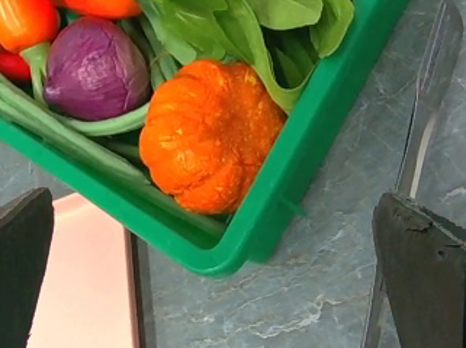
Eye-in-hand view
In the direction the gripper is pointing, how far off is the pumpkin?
9.3 cm
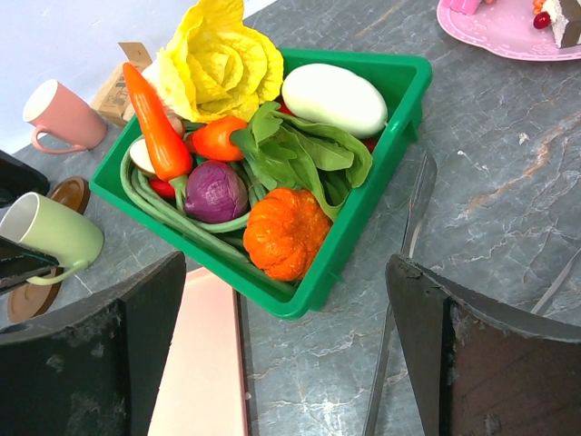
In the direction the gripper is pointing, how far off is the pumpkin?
9.2 cm
